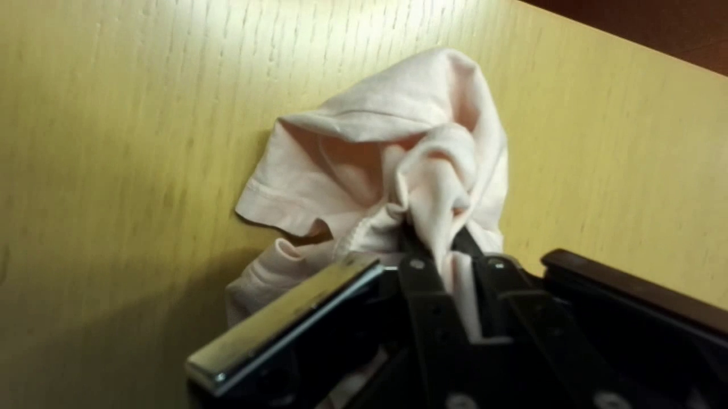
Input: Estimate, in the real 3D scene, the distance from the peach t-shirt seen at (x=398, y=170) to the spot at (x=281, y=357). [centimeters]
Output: The estimated distance from the spot at (x=281, y=357) to the peach t-shirt seen at (x=398, y=170) is 7.9cm.
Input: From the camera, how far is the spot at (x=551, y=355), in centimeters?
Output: From the lens, the spot at (x=551, y=355) is about 8.0cm away.
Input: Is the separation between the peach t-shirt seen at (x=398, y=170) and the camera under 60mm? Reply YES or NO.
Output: NO
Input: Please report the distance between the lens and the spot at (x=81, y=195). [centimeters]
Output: The camera is separated from the spot at (x=81, y=195) by 18.4cm.
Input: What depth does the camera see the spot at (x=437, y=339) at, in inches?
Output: The range from the camera to the spot at (x=437, y=339) is 3.4in.
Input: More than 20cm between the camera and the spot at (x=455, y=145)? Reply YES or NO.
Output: NO
